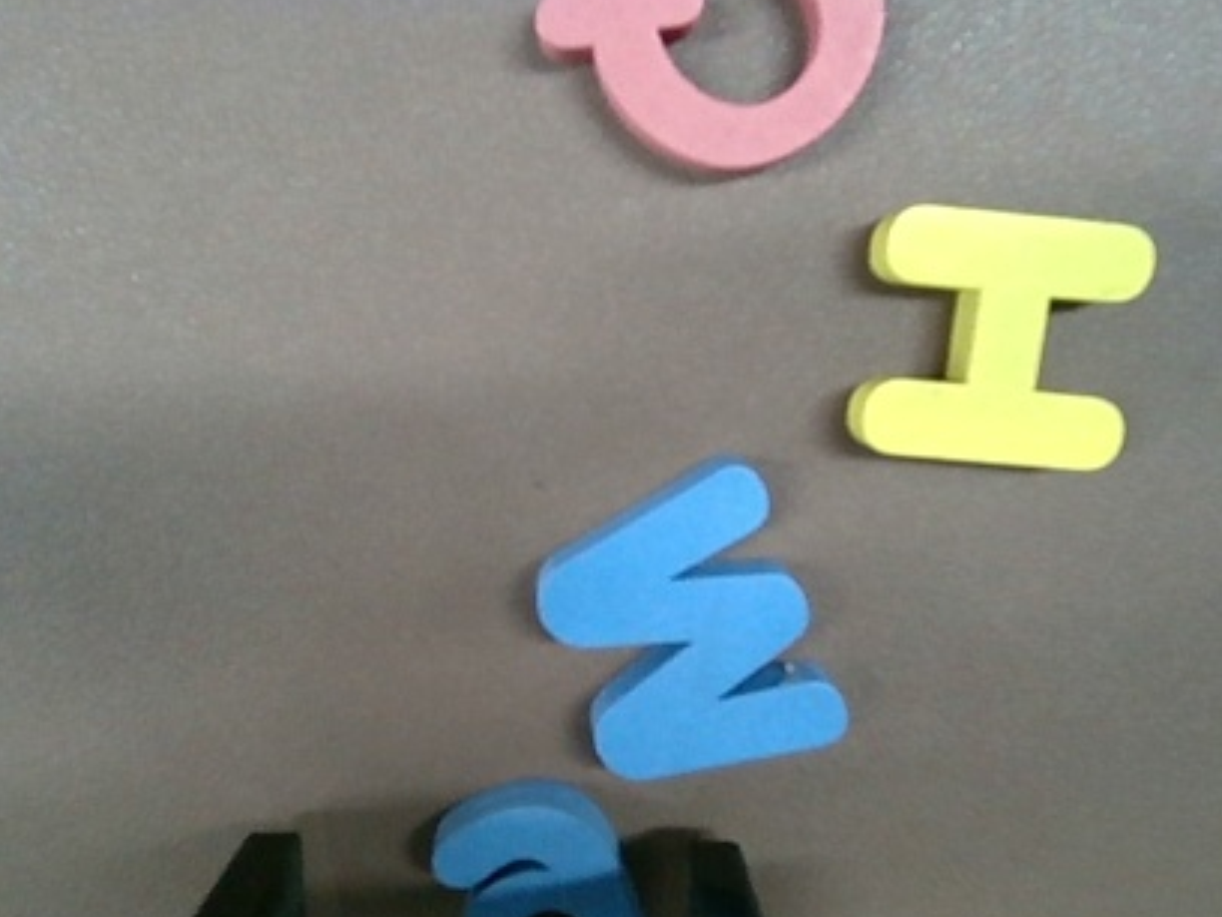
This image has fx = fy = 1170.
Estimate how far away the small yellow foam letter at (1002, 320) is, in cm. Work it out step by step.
Actual span ≈ 2.9 cm
Edges: (989, 461), (1013, 214)
Span in pixels = √((1013 - 989)² + (461 - 214)²) = 248 px
Distance = focal length × actual span / span in pixels = 1170 × 2.9 / 248 = 13.7 cm
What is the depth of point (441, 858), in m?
0.151
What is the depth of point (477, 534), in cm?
15.0
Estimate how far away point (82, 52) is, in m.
0.137
